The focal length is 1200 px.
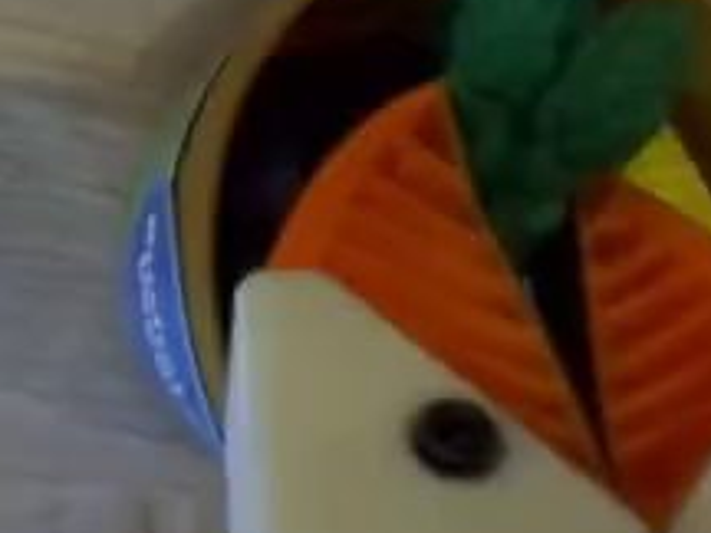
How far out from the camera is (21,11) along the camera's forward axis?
0.305 metres

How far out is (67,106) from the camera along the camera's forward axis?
30.8cm

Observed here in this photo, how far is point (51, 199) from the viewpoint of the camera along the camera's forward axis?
0.994ft

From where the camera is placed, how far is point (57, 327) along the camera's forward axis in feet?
0.984
